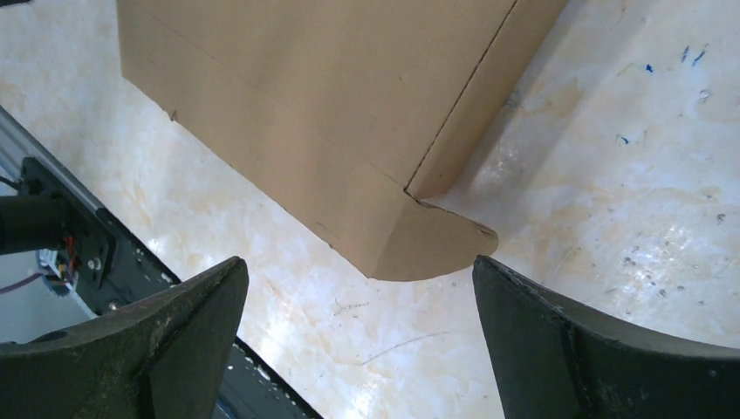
[request] What forward advance puts the fingertips level with the cardboard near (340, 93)?
[reply] approx. 8.2 cm
[request] How far to the left or right of where the gripper is pointing is the cardboard?
[reply] 1.0 cm left
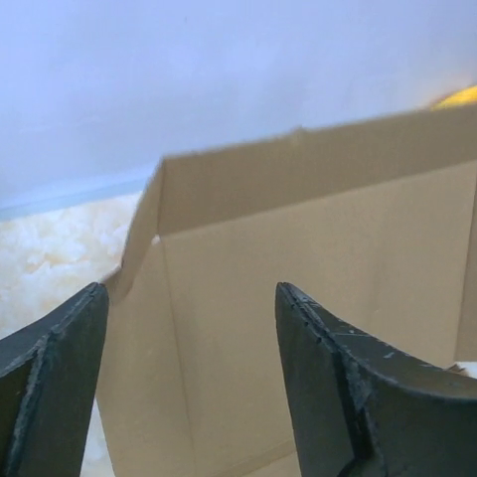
[request] What forward advance puts the fingertips level with the cardboard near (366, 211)?
[reply] approx. 11.5 cm
[request] How far to the left or right of where the gripper is pointing is the cardboard?
[reply] 11.6 cm right
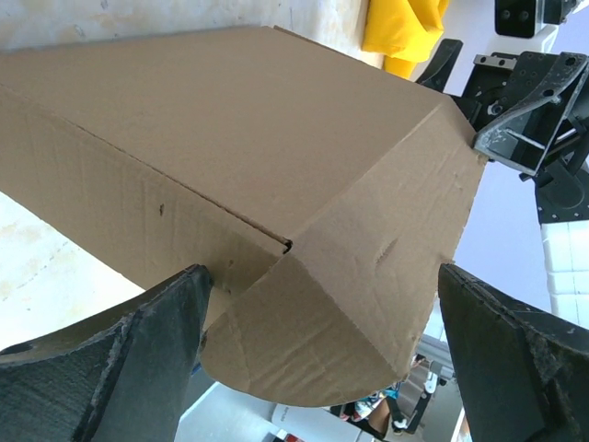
[request] What forward advance puts the fingertips level with the cardboard near (222, 149)?
[reply] approx. 4.3 cm
[request] How far to the left or right of where the gripper is pointing is the cardboard near (222, 149)?
[reply] 4.0 cm left
